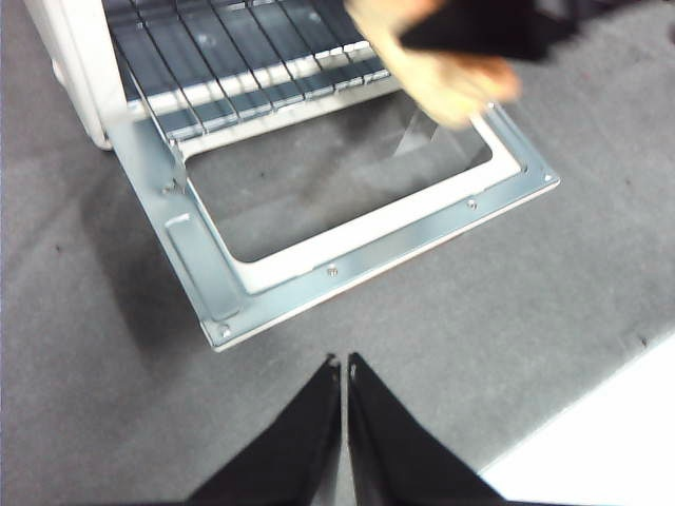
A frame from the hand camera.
how far apart pixel (x=340, y=66) and pixel (x=287, y=450)
I need it in inches. Answer in JSON.
Answer: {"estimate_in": 13.2}
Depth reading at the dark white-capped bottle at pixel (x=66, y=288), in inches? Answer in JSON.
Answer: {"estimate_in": null}
Report the depth value at pixel (x=441, y=396). I need it in inches. Answer in JSON.
Answer: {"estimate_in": 12.9}
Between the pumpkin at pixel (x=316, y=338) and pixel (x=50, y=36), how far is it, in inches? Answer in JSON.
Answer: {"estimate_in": null}
